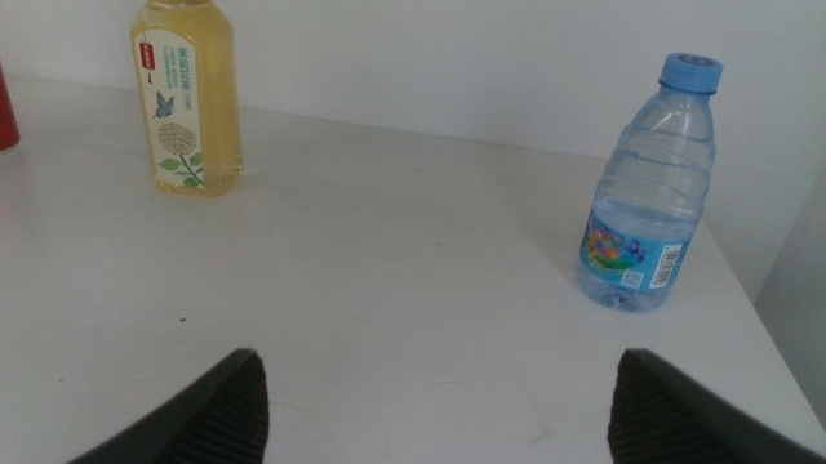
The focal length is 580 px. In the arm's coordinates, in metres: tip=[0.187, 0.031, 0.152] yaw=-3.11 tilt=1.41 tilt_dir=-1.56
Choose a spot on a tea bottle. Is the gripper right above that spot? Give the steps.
Tea bottle: pixel (187, 110)
Going straight down, the gripper lands: below the picture
Gap right in the picture ≈ -0.163 m
Gap up in the picture ≈ 0.320 m
Picture right, in the arm's axes = (cos(yaw), sin(yaw)) = (cos(-3.11), sin(-3.11)) = (-1.000, -0.032)
Picture up, in the arm's axes = (-sin(yaw), cos(yaw)) = (0.032, -1.000)
Move = gap right × picture right + gap up × picture up = -0.163 × (-1.000, -0.032) + 0.320 × (0.032, -1.000) = (0.173, -0.315) m
New position = tip + move = (0.187, 0.031) + (0.173, -0.315) = (0.360, -0.284) m
Distance to move = √(0.173² + (-0.315)²) = 0.359 m
Lined up (within 0.02 m)? 0.359 ≥ 0.02, so no
